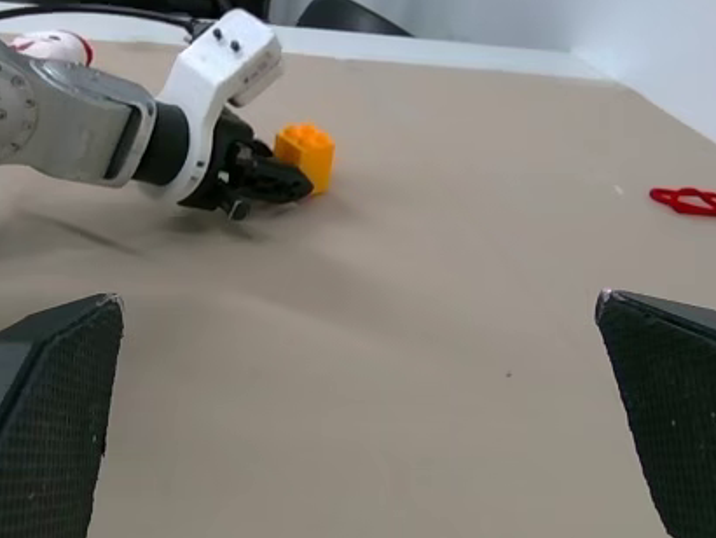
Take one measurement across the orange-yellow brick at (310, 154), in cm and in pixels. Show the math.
Actual size ≈ 4.6 cm
Edges: (284, 129), (331, 174)
Size in pixels = √((331 - 284)² + (174 - 129)²) = 65 px
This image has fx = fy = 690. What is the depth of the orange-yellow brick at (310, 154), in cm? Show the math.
Distance = focal length · actual size / size in pixels = 690 · 4.6 / 65 = 48.8 cm
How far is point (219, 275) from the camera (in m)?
0.395
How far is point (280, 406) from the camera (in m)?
0.315
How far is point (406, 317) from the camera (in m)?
0.389
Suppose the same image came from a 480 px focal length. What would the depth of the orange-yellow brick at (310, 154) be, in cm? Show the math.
Distance = focal length · actual size / size in pixels = 480 · 4.6 / 65 = 34.0 cm
